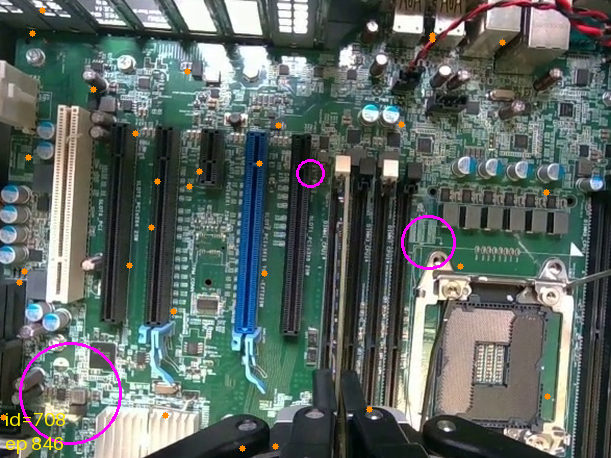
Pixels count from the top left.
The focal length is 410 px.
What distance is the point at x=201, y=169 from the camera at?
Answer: 18.4 cm
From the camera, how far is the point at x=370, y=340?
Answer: 19.2 cm
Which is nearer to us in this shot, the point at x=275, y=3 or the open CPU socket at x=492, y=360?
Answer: the point at x=275, y=3
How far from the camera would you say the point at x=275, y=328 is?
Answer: 19.3 cm
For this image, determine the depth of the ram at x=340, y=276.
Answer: 18.8 cm
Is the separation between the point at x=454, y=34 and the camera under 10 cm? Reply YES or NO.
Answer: NO
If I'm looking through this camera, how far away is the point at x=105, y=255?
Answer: 18.6 cm
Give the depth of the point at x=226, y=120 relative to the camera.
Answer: 19.2 cm
